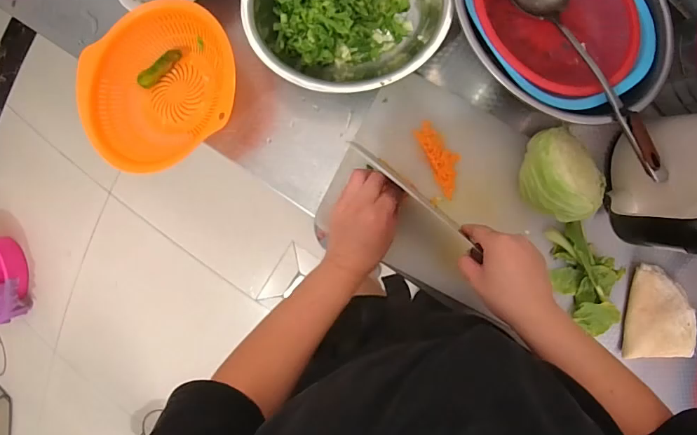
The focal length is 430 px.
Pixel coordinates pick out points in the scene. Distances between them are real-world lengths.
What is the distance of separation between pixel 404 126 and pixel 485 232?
0.197 meters

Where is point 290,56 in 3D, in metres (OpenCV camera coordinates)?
(-0.077, -0.214, 0.538)

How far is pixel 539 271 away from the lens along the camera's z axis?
40.1 cm

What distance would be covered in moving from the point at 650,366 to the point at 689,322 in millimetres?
103

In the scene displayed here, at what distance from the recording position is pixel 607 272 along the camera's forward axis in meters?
0.537

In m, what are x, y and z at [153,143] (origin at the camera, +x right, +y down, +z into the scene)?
(-0.258, -0.103, 0.525)

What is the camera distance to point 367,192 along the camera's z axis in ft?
1.610

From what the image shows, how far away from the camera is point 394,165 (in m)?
0.547

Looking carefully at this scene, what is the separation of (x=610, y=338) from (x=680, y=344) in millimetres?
151

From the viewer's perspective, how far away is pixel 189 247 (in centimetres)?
148.5

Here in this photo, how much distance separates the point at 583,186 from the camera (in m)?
0.461

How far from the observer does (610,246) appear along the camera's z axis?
55.4cm

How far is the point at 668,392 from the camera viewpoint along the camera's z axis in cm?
56.5

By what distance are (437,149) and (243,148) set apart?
270 millimetres

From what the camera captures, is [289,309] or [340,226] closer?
[289,309]

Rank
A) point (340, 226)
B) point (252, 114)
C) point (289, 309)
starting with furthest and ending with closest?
point (252, 114) > point (340, 226) > point (289, 309)

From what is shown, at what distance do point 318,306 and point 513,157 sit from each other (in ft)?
1.117

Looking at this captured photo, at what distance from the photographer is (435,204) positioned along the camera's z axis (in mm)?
542

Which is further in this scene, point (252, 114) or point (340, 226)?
point (252, 114)

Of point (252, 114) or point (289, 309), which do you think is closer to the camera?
point (289, 309)

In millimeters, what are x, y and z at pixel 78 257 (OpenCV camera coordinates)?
(-1105, 133, 1507)

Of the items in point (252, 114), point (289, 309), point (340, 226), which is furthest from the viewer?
point (252, 114)

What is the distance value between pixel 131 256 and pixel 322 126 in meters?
1.243
